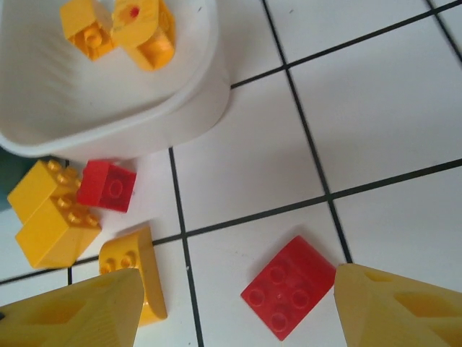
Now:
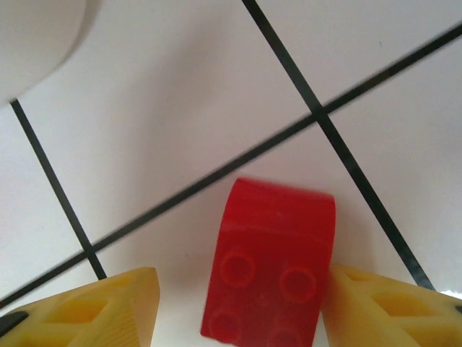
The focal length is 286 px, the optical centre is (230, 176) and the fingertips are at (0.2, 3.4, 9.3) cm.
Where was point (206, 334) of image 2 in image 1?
[242, 296]
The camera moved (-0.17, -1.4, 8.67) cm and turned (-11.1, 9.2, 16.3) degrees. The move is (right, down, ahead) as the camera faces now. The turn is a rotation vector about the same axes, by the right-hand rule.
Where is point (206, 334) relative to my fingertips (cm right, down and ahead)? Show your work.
Match in image 1: (242, 296)
Lens distortion: small
With the camera's turn undone = (242, 296) rotated by (11.1, -9.2, -16.3) degrees = (221, 234)
Shift in y = 234 - 334 = -100 px
Pixels from centre = 234 - 176 = 58 px
Depth = (focal length * move down - pixels from centre * move ahead) / shift = (286 * (-1.4) - 58 * 8.67) / (-100) = (-400.4 - 502.86) / (-100) = -903.26 / (-100) = 9.0 cm
Right of the camera = (x - centre x) * depth / focal length = (206 - 230) * 9.0 / 286 = -0.8 cm
Down from the camera = (y - centre y) * depth / focal length = (334 - 176) * 9.0 / 286 = 5.0 cm
Offset = (right, down, depth) - fingertips = (-0.8, 5.0, 9.0) - (0.2, 3.4, 9.3) = (-1.0, 1.6, -0.3) cm
Between the fingers? maybe
